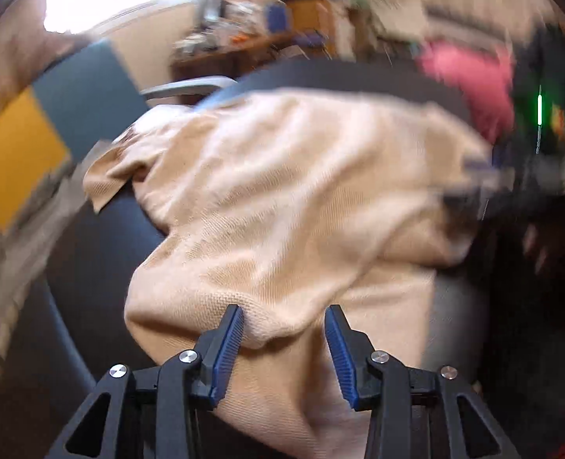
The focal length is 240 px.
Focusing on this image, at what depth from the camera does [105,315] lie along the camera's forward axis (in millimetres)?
185

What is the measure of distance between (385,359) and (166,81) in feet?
4.918

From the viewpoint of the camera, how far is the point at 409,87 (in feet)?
1.188

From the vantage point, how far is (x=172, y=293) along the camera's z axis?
13.6 centimetres

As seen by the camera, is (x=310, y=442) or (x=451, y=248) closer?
(x=310, y=442)

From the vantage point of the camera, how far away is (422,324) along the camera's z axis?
13.5 cm

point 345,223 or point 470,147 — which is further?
point 470,147

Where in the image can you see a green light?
(540, 110)

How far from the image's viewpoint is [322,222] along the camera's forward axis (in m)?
0.165

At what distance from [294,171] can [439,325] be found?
162 millimetres

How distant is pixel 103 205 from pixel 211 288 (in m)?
0.281

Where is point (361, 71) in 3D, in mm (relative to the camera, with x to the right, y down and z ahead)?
(168, -346, 425)

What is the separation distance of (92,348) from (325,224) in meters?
0.251

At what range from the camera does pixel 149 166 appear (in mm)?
277

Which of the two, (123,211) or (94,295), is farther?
(123,211)

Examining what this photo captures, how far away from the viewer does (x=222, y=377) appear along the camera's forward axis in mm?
73

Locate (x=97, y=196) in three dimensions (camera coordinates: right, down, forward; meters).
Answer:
(-0.279, -0.056, 0.286)

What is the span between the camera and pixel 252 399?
0.107 meters
